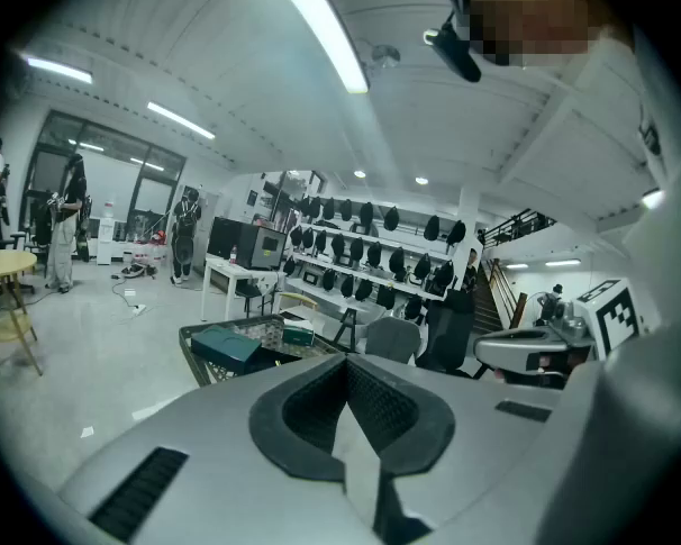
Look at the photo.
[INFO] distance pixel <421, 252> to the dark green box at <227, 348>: 1.70 m
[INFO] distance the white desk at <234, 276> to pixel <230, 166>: 3.99 m
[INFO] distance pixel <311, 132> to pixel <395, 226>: 1.94 m
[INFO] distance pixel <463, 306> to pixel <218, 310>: 2.89 m
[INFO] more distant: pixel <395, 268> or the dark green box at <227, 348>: pixel <395, 268>
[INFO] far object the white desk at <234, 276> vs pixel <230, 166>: pixel <230, 166>
